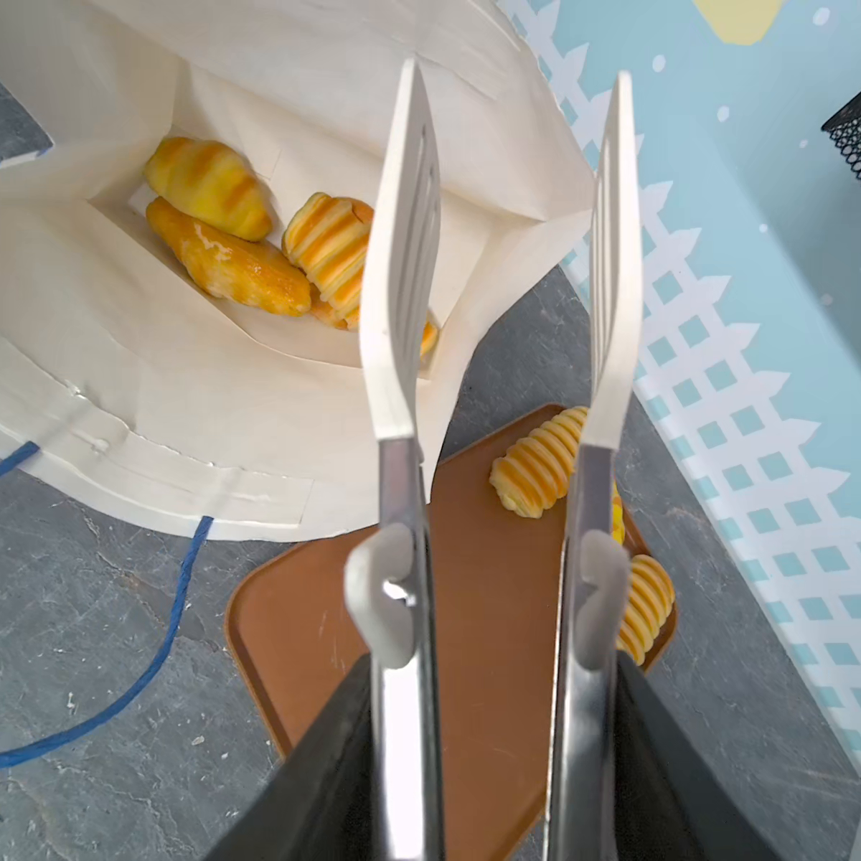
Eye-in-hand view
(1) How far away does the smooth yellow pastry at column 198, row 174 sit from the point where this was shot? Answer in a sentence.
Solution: I'd say 347 mm.
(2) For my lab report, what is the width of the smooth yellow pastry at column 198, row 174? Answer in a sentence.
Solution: My estimate is 54 mm.
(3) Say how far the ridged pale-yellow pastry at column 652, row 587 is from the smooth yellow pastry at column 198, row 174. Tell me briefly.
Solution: approx 510 mm
